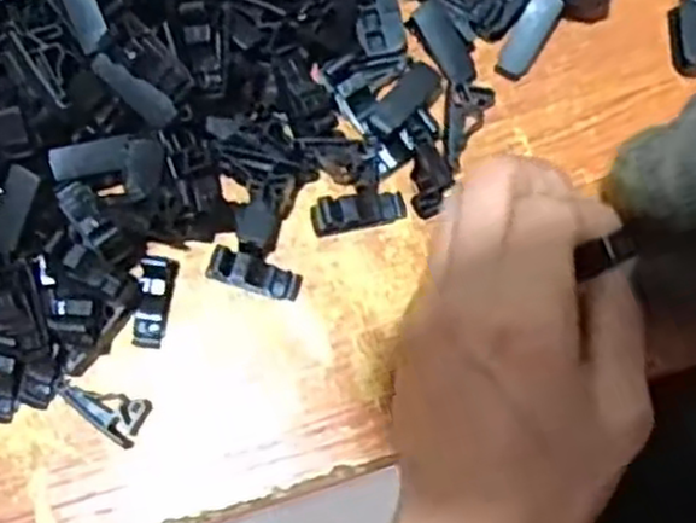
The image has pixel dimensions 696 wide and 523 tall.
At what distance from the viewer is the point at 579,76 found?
12.91 inches

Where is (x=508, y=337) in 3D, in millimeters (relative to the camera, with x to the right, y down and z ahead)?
(41, 20, 248)

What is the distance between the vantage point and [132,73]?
10.90 inches

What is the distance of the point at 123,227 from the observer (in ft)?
0.91

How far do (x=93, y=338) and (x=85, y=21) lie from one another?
9.8cm

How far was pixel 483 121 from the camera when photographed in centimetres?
32.1

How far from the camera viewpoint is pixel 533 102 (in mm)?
324

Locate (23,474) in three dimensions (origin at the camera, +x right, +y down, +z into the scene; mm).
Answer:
(-105, 68, 289)

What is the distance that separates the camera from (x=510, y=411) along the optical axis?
24.6 cm

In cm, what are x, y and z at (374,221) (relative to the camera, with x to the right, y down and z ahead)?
(0.8, -1.3, 30.5)

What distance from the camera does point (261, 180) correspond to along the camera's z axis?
296 millimetres

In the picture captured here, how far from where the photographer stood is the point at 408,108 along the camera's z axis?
11.96 inches

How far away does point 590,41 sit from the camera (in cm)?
33.1
